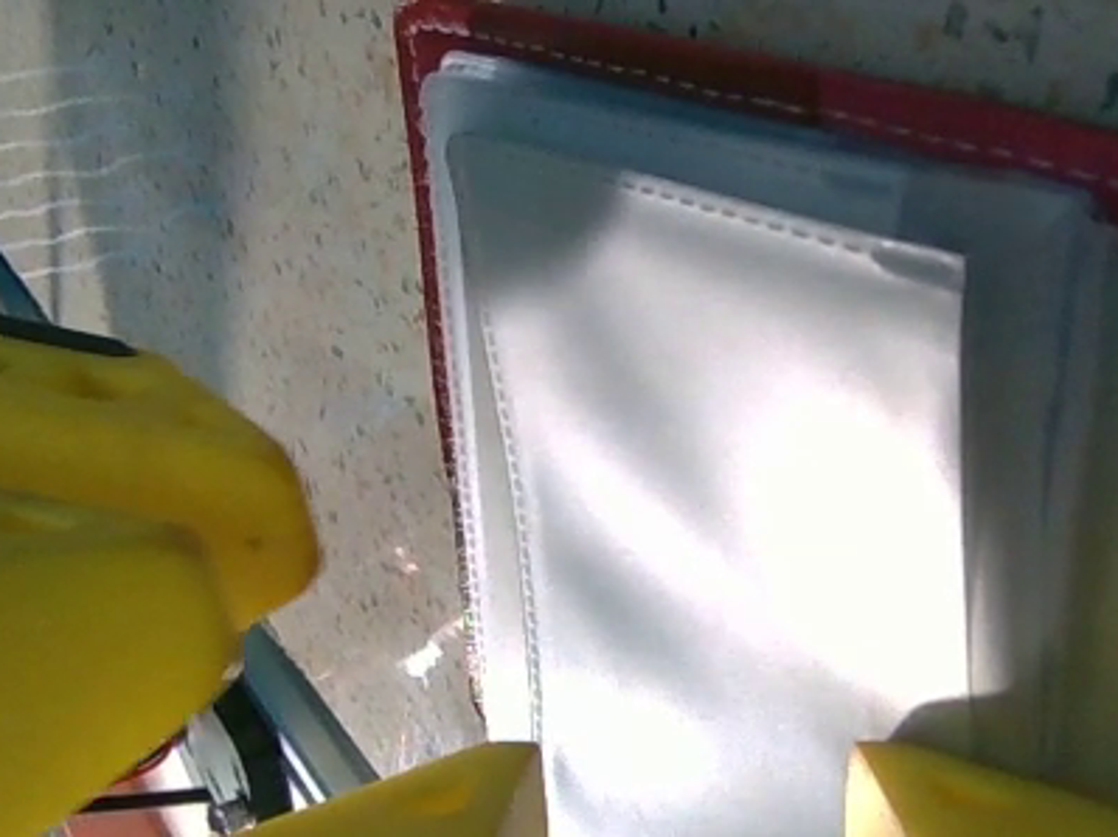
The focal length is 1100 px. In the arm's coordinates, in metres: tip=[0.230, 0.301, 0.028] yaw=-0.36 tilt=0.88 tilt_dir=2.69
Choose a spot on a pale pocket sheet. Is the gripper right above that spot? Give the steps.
Pale pocket sheet: pixel (734, 490)
Going straight down, the gripper lands at: (794, 736)
Offset right in the picture ≈ -0.007 m
Offset up in the picture ≈ 0.023 m
Picture right, in the arm's axes = (cos(yaw), sin(yaw)) = (cos(-0.36), sin(-0.36)) = (0.936, -0.352)
Picture up, in the arm's axes = (-sin(yaw), cos(yaw)) = (0.352, 0.936)
Move = offset right × picture right + offset up × picture up = -0.007 × (0.936, -0.352) + 0.023 × (0.352, 0.936) = (0.002, 0.024) m
New position = tip + move = (0.230, 0.301) + (0.002, 0.024) = (0.232, 0.325) m
Length of the move = √(0.002² + 0.024²) = 0.024 m
Lined up (within 0.02 m)? 0.024 ≥ 0.02, so no
